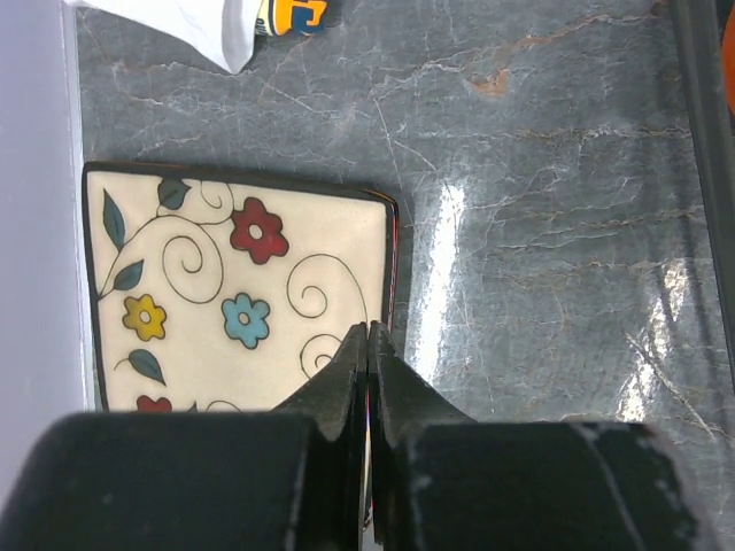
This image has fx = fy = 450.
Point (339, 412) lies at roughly 78 mm from the camera.
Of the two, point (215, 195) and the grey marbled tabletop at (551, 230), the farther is point (215, 195).
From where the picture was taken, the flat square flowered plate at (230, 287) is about 274 mm away.
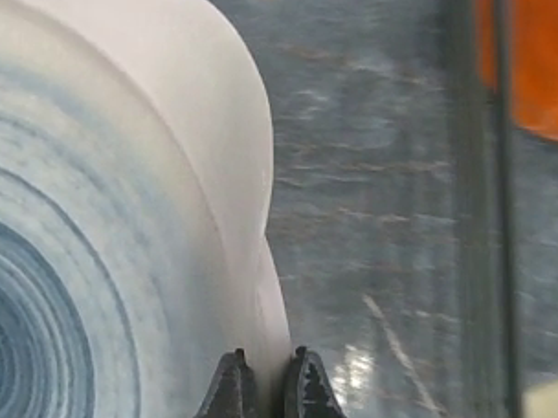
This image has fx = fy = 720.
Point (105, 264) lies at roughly 157 mm from the camera.
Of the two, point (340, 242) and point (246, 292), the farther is point (340, 242).
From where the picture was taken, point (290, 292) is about 300 mm away.
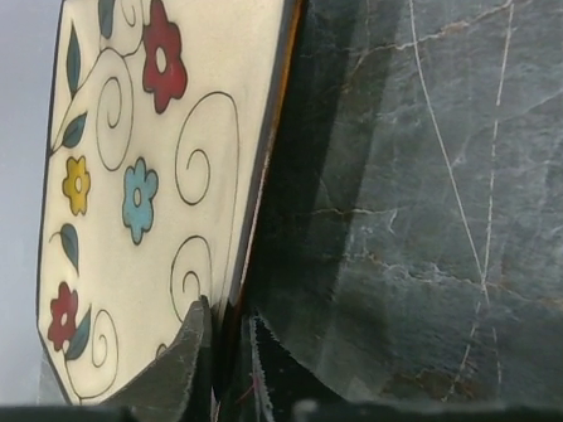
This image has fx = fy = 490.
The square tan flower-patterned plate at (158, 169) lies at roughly 186 mm from the camera.
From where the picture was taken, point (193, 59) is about 162 mm away.
